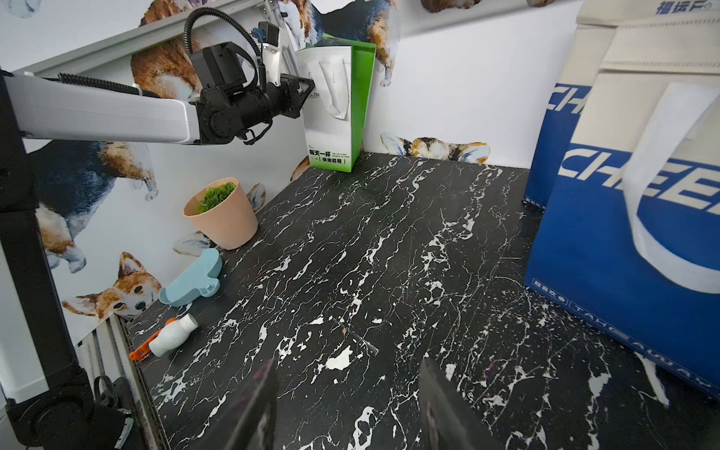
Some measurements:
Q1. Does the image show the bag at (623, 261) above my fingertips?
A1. yes

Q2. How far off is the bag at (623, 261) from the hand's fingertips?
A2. 0.290m

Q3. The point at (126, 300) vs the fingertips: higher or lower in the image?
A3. higher

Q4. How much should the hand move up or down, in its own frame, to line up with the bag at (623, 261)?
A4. down: 0.042m

